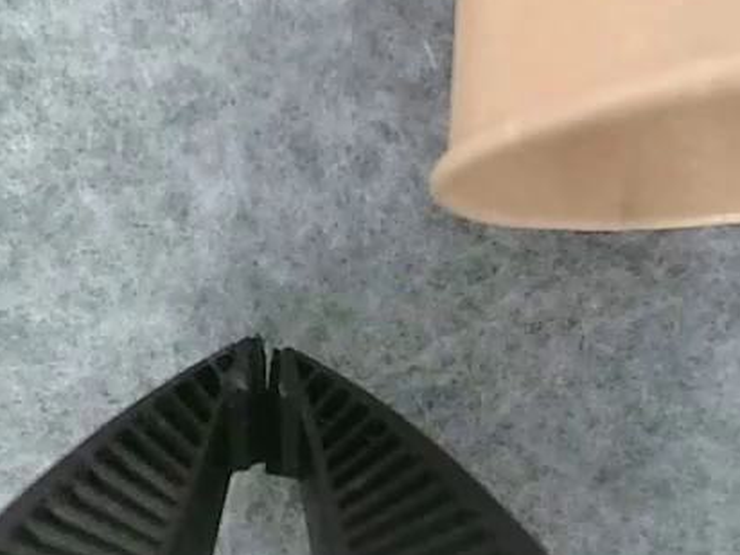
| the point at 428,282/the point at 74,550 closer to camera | point at 74,550 |
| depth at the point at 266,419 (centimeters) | 12.4 |
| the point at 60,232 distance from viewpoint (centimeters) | 12.8 |
